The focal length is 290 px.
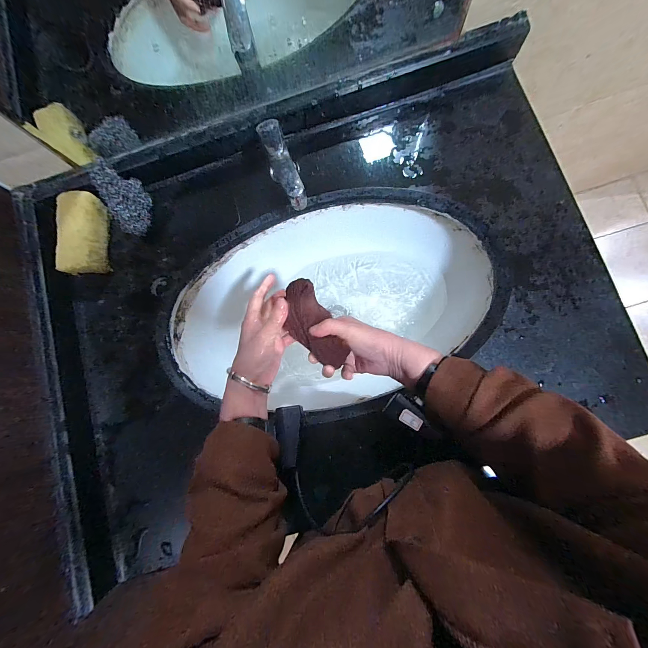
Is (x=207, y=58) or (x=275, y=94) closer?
(x=275, y=94)

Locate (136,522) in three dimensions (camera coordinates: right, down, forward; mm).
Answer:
(-283, 299, 434)

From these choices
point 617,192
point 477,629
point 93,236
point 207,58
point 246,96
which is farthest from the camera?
point 617,192

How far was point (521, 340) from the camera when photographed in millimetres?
395

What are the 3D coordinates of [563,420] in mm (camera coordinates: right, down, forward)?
(209, 84, 252)

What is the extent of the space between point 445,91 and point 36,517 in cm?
79.4

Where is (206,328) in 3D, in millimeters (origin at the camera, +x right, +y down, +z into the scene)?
(-213, 7, 522)

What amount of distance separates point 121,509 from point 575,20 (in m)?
0.980

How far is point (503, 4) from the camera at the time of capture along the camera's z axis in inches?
14.70

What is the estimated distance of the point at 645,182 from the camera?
920 mm

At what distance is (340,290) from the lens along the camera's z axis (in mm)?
567

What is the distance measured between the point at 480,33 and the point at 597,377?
494mm

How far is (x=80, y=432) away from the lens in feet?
1.369

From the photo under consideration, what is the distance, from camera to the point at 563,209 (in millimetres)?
405

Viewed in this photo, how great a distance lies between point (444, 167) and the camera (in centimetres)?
43.4

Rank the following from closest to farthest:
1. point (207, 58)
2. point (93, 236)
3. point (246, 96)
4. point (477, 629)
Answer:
point (477, 629)
point (246, 96)
point (93, 236)
point (207, 58)

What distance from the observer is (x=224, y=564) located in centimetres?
25.4

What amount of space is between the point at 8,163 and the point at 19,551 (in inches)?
19.69

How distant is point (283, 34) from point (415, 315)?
561 millimetres

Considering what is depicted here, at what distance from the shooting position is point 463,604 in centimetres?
13.7

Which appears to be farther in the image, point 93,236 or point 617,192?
point 617,192

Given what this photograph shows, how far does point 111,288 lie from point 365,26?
23.29 inches
